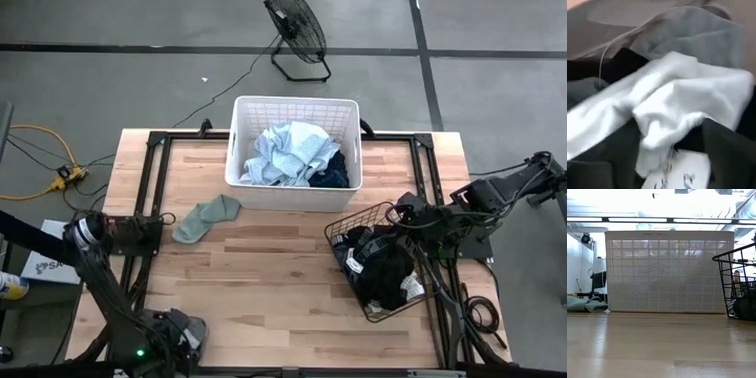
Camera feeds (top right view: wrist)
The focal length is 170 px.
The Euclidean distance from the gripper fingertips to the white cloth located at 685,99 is 2.0 centimetres.
